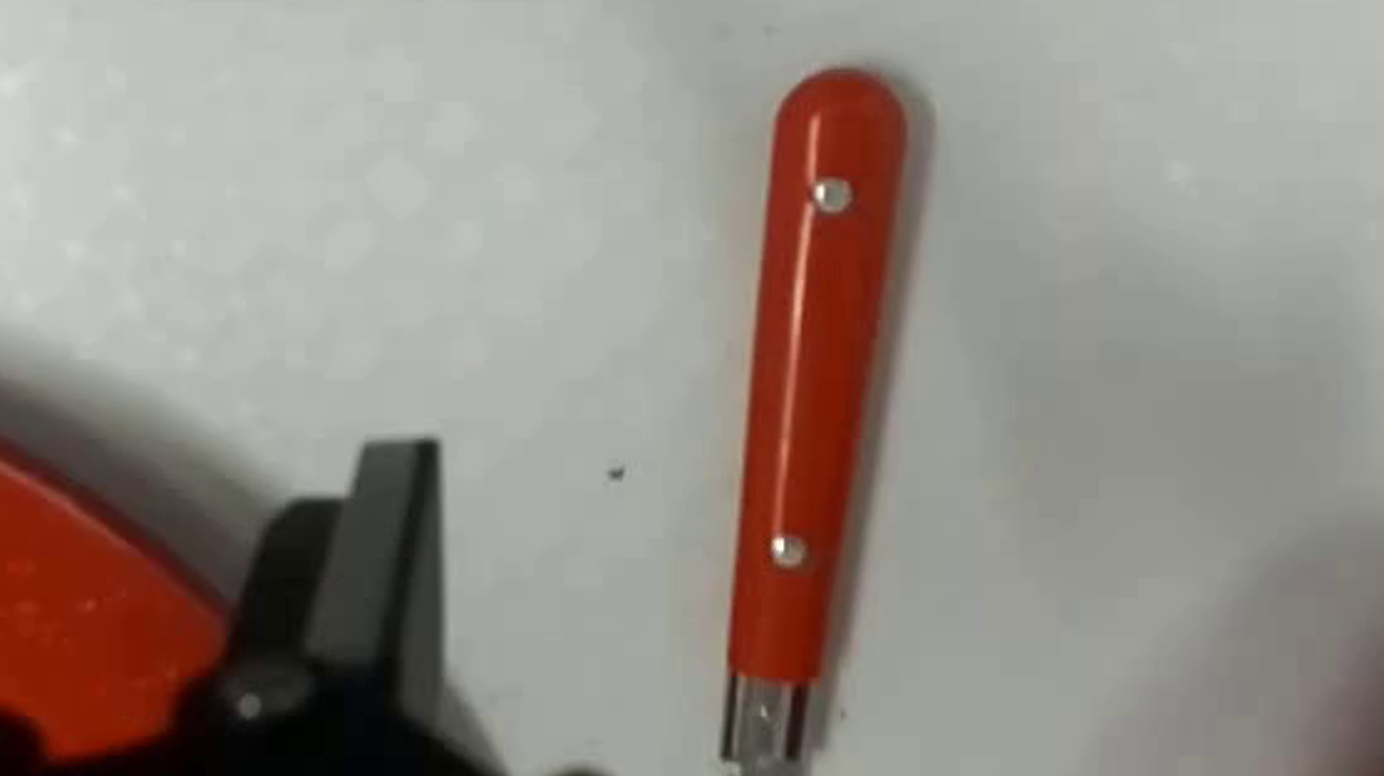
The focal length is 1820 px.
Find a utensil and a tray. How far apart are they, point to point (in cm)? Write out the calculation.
Utensil: at (819, 373), depth ~ 25.4 cm
Tray: at (1231, 78), depth ~ 24.9 cm
Gap in the image plane ~ 6.9 cm
Depth gap = 25.4 - 24.9 = 0.5 cm
Distance = sqrt(gap in the image plane**2 + depth gap**2) = sqrt(6.9**2 + 0.5**2) = 6.9 cm
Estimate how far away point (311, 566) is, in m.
0.138
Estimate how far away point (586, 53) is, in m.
0.258
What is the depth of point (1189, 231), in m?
0.254
